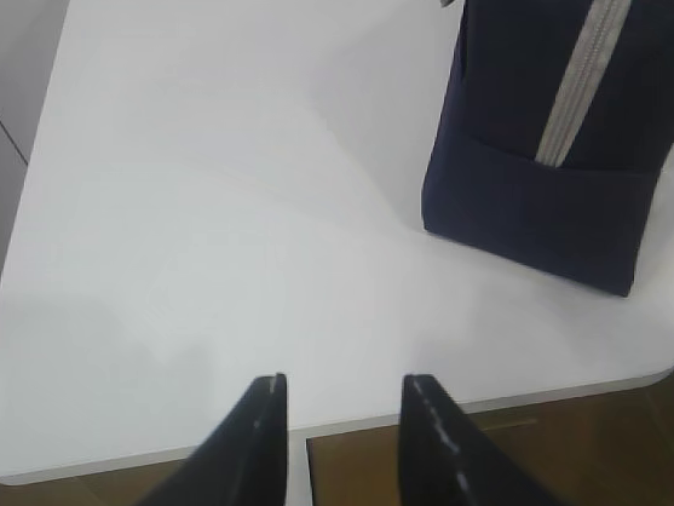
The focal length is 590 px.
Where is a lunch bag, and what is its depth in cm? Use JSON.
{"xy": [551, 149], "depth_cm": 30.8}
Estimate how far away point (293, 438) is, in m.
0.349
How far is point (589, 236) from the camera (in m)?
0.346
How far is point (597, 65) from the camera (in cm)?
27.0
